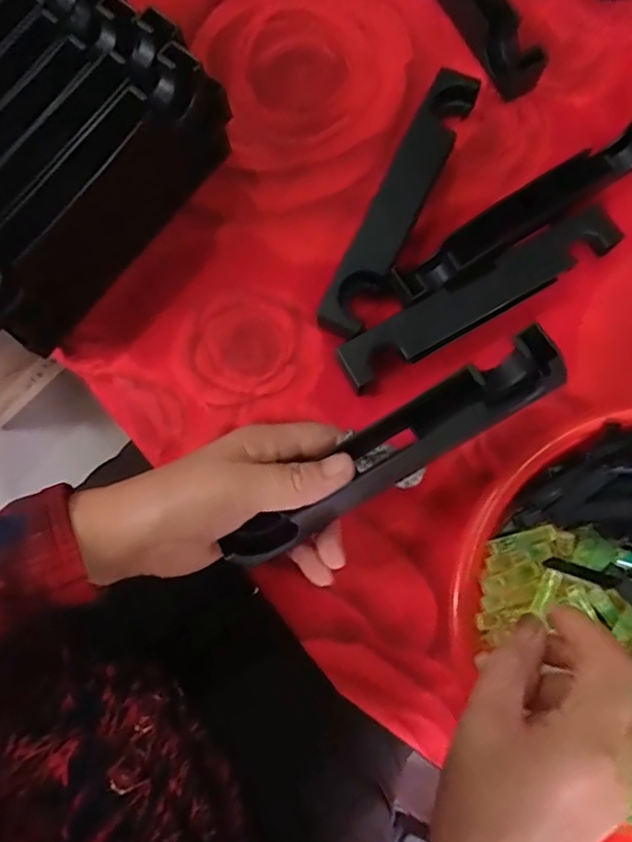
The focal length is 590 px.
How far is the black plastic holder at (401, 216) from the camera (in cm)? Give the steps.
Edge pixels: (461, 73), (334, 333)
Actual size ≈ 19.5 cm
Apparent size = sqrt((461 - 334)^2 + (333 - 73)^2) = 289 px
Depth = focal length * actual size / apparent size = 590 * 19.5 / 289 = 39.8 cm
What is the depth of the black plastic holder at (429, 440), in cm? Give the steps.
Edge pixels: (222, 554), (557, 349)
Actual size ≈ 20.2 cm
Apparent size = sqrt((557 - 222)^2 + (554 - 349)^2) = 393 px
Depth = focal length * actual size / apparent size = 590 * 20.2 / 393 = 30.3 cm
